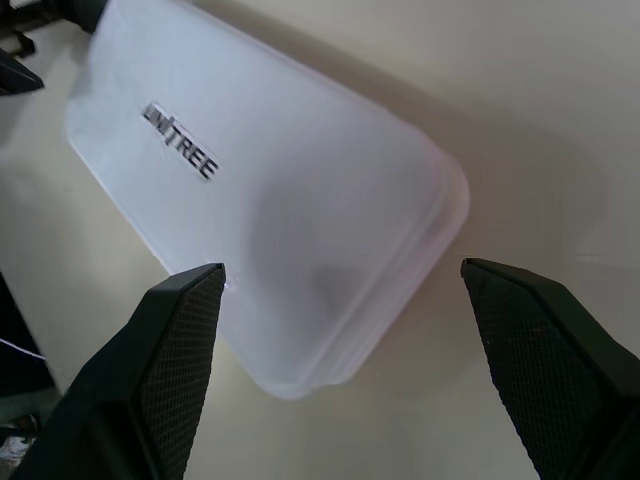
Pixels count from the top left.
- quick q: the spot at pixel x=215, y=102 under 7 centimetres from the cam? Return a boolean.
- False
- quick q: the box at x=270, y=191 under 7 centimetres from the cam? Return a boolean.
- False
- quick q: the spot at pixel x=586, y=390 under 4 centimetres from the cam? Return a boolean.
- False
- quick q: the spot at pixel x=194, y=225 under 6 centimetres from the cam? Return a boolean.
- False
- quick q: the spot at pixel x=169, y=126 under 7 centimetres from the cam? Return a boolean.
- False
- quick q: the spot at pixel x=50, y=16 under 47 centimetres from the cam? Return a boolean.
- True
